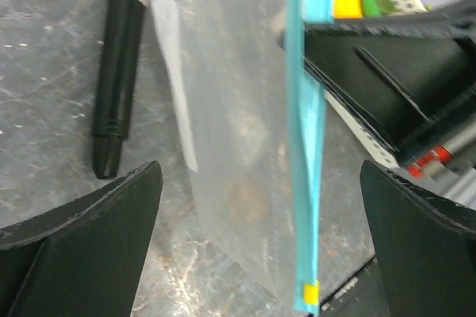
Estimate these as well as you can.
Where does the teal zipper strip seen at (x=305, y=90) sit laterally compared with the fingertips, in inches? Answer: right: 0.9 inches
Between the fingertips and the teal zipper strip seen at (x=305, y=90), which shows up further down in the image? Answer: the fingertips
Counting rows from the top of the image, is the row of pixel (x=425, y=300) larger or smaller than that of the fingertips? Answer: larger
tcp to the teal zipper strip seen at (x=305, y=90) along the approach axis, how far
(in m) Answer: 0.044 metres
